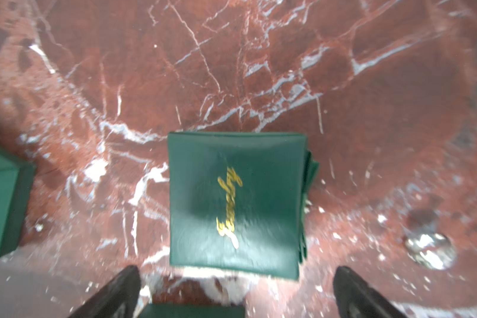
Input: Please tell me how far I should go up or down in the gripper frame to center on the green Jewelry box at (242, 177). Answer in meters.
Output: Move the gripper 0.025 meters up.
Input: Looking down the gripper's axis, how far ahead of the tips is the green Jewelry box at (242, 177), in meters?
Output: 0.041 meters in the pointing direction.
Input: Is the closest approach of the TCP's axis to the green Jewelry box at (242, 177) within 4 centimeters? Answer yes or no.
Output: Yes.
